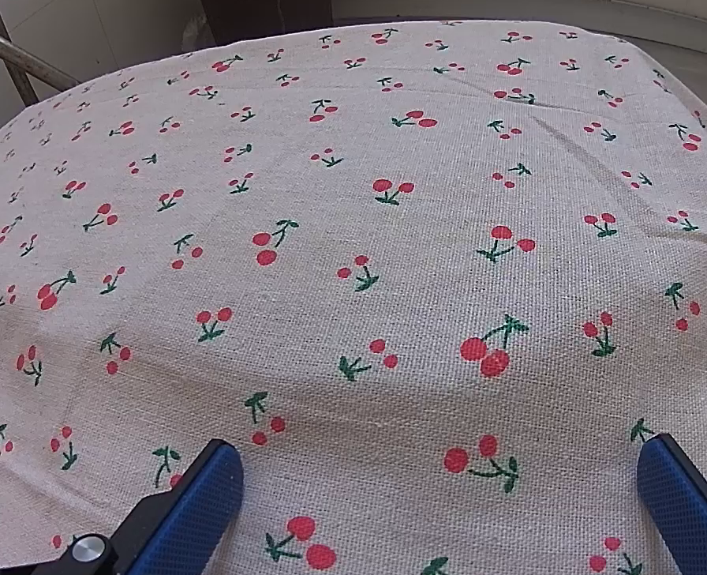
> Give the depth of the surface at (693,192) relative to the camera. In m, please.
~0.157 m
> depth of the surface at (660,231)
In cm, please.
~14.5 cm
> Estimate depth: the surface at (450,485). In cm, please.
~11.1 cm
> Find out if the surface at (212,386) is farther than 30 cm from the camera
No
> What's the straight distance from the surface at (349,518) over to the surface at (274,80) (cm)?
~23.4 cm
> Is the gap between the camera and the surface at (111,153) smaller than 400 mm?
Yes
